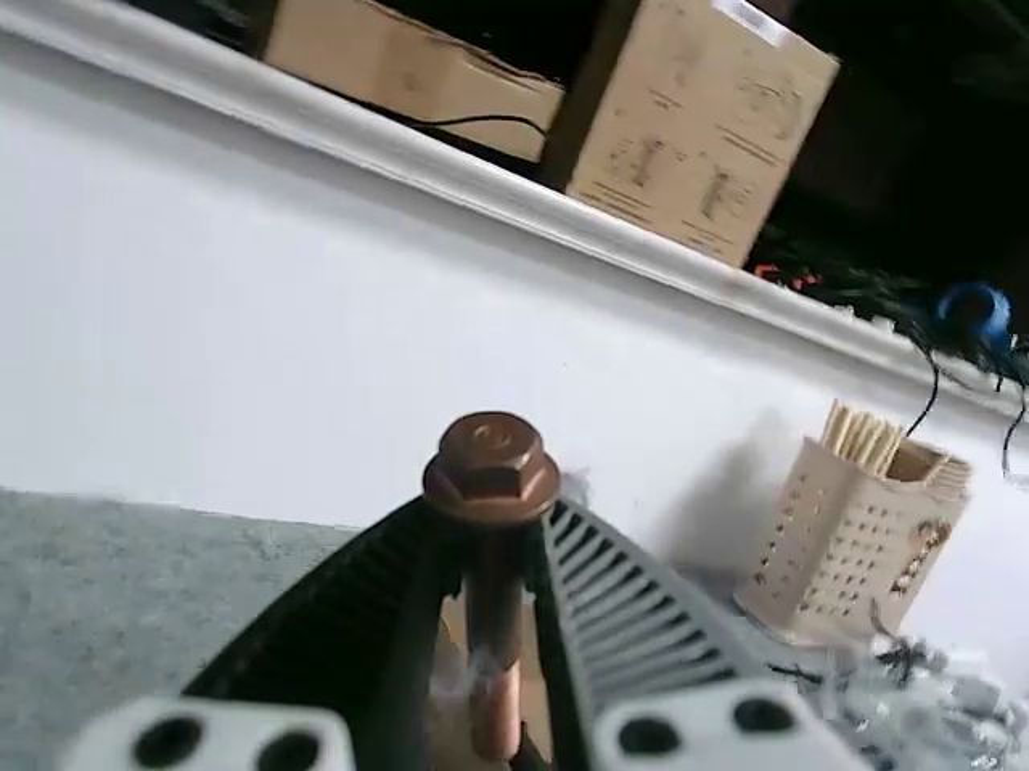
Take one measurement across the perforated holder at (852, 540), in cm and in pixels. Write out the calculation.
True span ~ 13.8 cm
Opposite edges: (779, 507), (925, 575)
Span in the image = sqrt((925 - 779)**2 + (575 - 507)**2) = 161 px
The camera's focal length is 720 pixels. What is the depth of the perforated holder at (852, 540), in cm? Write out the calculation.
Distance = focal length * true span / span in the image = 720 * 13.8 / 161 = 61.7 cm
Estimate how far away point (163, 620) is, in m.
0.356
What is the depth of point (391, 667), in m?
0.090
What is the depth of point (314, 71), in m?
0.439
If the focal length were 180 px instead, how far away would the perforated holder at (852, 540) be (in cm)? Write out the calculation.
Distance = focal length * true span / span in the image = 180 * 13.8 / 161 = 15.4 cm
